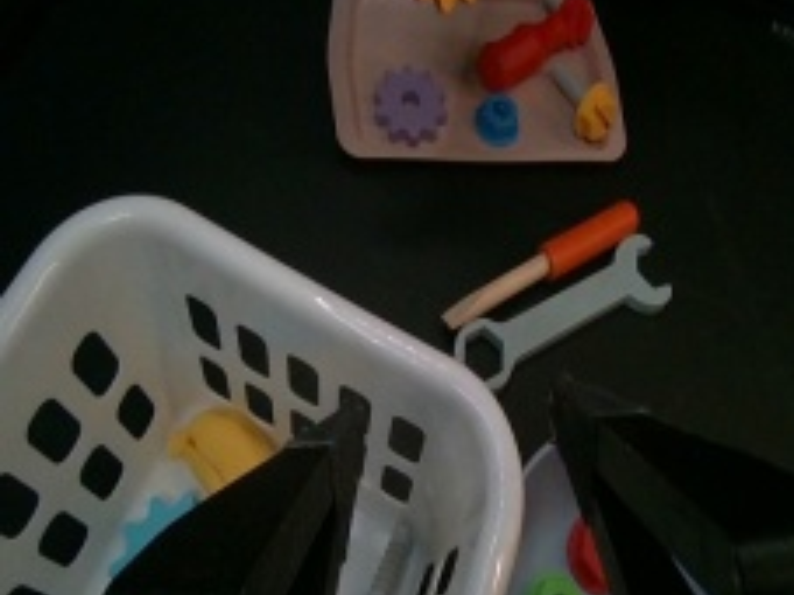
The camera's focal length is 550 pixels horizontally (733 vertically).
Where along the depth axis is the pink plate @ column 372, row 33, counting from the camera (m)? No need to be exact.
Roughly 0.39 metres.
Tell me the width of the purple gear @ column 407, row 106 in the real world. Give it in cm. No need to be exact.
That'd be about 5 centimetres.
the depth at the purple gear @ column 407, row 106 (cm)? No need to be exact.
The depth is 37 centimetres.
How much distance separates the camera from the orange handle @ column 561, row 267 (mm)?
Roughly 330 millimetres from the viewpoint.
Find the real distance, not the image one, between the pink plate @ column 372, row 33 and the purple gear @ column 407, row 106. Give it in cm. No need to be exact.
That's roughly 6 centimetres.
